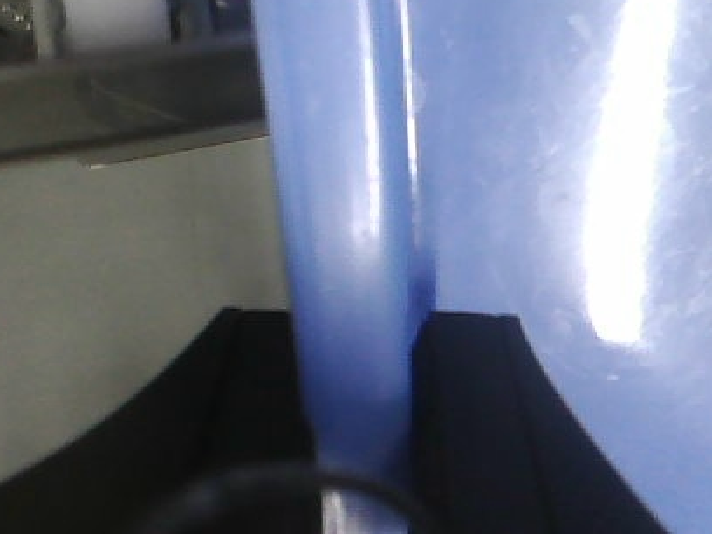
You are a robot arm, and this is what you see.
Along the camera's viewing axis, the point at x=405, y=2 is 14.4 centimeters out.
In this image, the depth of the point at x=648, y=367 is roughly 17.9 centimeters.
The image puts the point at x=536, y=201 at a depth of 16.0 centimeters.
